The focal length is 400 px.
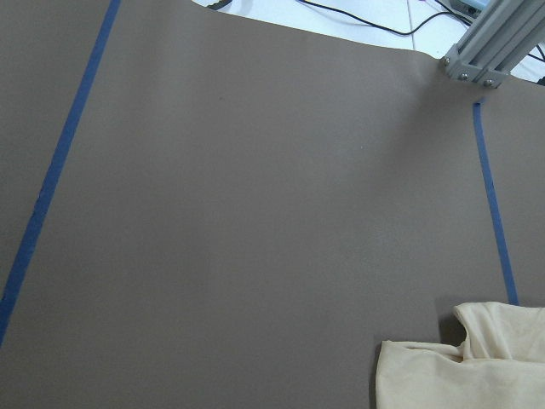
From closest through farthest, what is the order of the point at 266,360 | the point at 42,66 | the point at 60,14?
the point at 266,360
the point at 42,66
the point at 60,14

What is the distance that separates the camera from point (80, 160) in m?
0.32

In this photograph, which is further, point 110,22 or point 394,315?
point 110,22

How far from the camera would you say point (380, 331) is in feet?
1.02

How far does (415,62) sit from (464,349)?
310 millimetres

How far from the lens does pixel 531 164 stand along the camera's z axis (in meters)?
0.42

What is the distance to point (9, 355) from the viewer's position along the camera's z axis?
25.4 cm

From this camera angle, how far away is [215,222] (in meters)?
0.32

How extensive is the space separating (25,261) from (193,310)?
0.406ft

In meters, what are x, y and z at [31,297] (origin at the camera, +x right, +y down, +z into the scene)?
(-0.166, 0.062, 0.271)

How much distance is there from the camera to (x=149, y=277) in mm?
293

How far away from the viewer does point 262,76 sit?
39.8cm

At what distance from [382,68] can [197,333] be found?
0.34 m

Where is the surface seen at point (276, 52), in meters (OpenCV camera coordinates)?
(0.004, -0.162, 0.416)

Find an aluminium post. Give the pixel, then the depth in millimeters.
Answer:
[490, 51], 419 millimeters

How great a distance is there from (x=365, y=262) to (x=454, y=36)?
0.53m

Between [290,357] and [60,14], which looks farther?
[60,14]

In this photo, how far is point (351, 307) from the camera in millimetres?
316
